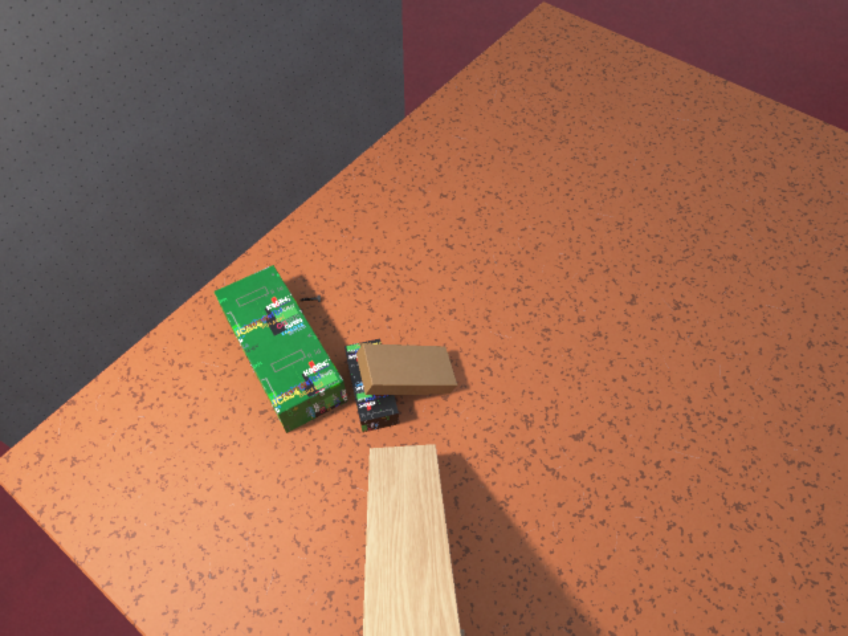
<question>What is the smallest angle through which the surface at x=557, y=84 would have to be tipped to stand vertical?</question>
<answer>90 deg.</answer>
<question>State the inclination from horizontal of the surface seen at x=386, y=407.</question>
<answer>1 deg.</answer>
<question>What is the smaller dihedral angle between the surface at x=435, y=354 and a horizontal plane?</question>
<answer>25 deg.</answer>
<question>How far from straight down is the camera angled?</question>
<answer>33 deg.</answer>
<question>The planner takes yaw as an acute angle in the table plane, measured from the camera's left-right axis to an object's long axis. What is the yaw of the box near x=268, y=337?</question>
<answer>59 deg.</answer>
